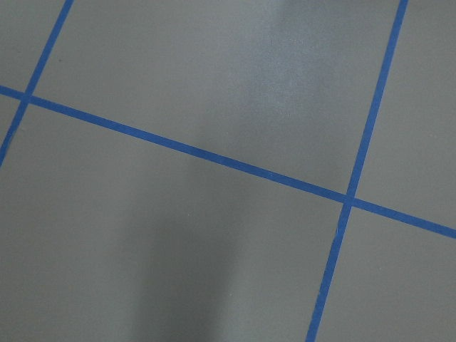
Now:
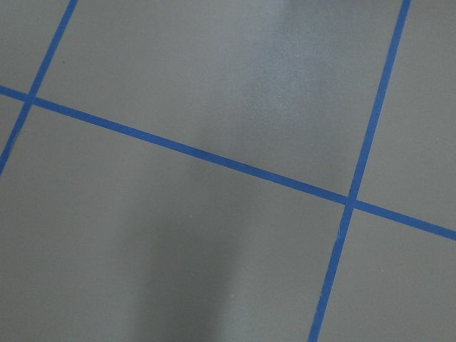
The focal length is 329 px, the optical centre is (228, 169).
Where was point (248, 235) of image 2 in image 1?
[246, 234]
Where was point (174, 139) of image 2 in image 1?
[172, 138]
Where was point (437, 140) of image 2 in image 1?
[435, 137]
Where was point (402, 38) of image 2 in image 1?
[400, 35]
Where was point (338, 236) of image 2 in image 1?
[337, 235]
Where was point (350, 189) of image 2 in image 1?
[349, 187]
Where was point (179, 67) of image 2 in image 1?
[177, 65]
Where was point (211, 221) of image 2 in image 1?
[209, 220]
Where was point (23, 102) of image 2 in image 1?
[19, 101]
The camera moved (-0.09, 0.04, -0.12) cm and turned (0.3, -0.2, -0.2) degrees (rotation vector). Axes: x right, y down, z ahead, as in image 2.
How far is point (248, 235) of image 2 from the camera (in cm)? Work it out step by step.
Match in image 1: (246, 234)
Lens distortion: small
Corrected for the turn = (246, 234) rotated by (-0.3, 0.2, 0.2) degrees = (247, 236)
Disparity in x = 247 - 248 = -1 px, too small to triangulate
Depth by eye ≈ 37.8 cm
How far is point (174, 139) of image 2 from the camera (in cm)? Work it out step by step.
Match in image 1: (172, 138)
Lens distortion: small
Corrected for the turn = (172, 138) rotated by (-0.3, 0.2, 0.2) degrees = (173, 140)
Disparity in x = 173 - 174 = -1 px, too small to triangulate
Depth by eye ≈ 39.4 cm
